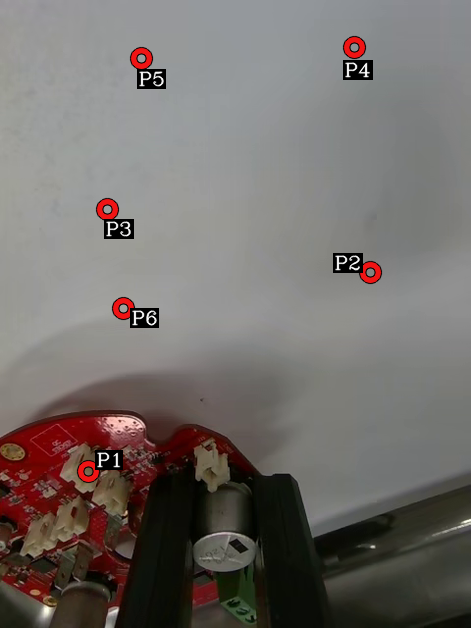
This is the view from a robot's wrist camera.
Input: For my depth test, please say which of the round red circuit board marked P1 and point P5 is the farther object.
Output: the round red circuit board marked P1
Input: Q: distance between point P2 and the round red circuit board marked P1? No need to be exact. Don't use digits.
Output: nine centimetres
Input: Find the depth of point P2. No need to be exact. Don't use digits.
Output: ten centimetres
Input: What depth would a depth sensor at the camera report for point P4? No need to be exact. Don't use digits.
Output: eight centimetres
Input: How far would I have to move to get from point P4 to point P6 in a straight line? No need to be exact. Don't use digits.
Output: eight centimetres
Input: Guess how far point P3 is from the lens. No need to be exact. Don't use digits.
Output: nine centimetres
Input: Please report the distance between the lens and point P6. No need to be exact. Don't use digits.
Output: ten centimetres
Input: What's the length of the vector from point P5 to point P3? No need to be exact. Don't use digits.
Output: three centimetres
